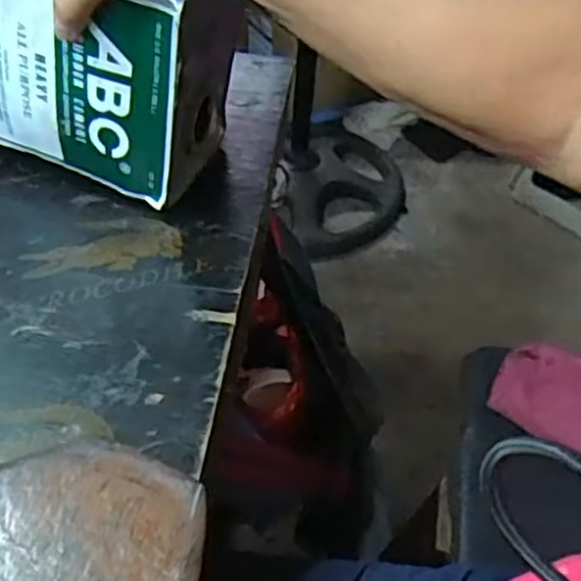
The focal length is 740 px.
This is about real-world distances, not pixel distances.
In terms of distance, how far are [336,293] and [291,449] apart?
742 mm

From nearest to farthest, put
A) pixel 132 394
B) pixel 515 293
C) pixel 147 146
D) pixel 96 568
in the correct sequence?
pixel 96 568
pixel 132 394
pixel 147 146
pixel 515 293

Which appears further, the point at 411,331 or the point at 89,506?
the point at 411,331

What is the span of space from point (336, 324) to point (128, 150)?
1.716 feet

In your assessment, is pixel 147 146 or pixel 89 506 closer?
pixel 89 506

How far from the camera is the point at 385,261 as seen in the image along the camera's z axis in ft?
5.35

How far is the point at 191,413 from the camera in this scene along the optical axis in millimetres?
397

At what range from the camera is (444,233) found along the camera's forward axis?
164.0 cm

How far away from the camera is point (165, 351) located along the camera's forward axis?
1.406ft

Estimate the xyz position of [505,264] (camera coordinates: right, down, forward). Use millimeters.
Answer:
(434, -50, 1593)

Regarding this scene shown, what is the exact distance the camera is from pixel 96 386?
16.05 inches

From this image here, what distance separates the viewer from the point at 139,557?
316 mm

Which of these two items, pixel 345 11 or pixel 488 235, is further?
pixel 488 235

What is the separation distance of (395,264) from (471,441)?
0.98 meters

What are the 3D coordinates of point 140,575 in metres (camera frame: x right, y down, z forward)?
(-0.065, 0.125, 0.310)

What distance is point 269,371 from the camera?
2.520 ft

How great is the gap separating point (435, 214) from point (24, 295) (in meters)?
1.31

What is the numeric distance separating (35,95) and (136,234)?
113 millimetres

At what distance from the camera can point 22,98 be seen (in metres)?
0.49

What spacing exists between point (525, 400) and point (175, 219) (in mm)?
348

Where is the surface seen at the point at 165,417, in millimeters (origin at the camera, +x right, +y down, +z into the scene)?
(-69, 70, 395)

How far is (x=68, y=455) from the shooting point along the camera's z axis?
351 millimetres

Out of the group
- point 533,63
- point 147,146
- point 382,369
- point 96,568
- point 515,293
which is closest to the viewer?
point 96,568
